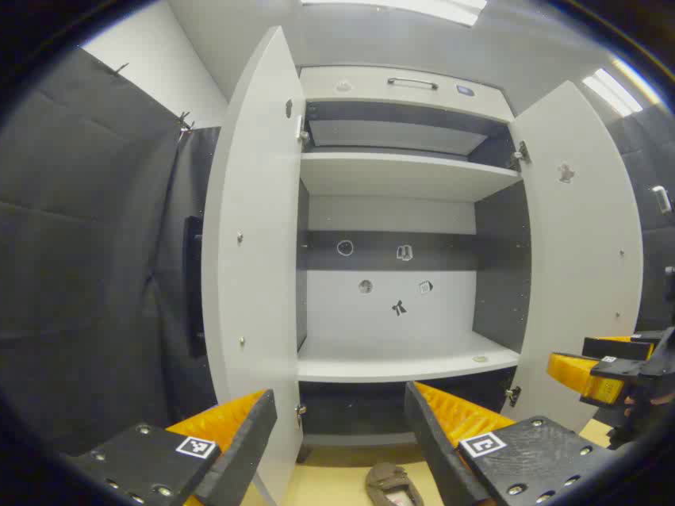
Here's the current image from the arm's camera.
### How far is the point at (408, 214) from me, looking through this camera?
approx. 27.3 inches

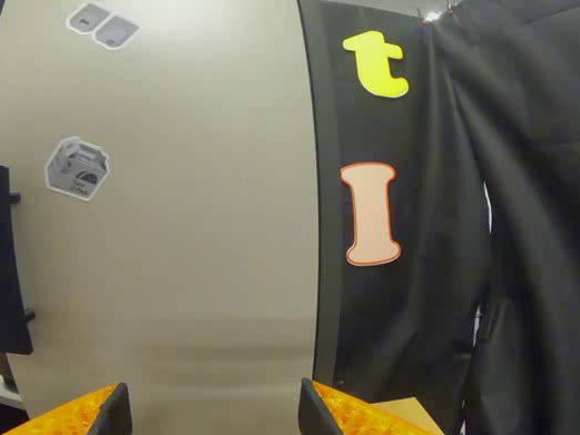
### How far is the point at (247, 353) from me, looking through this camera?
approx. 9.7 inches

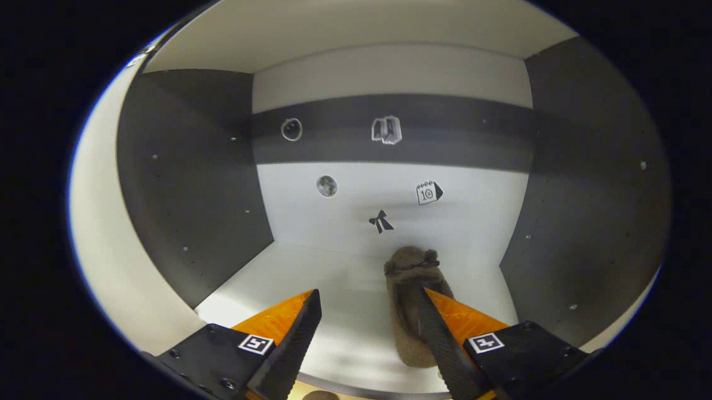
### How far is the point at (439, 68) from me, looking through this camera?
approx. 8.9 inches

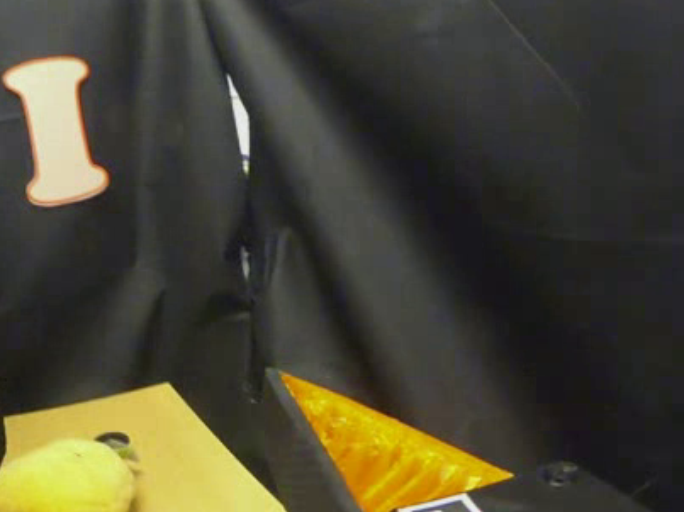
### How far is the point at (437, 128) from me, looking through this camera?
approx. 26.2 inches

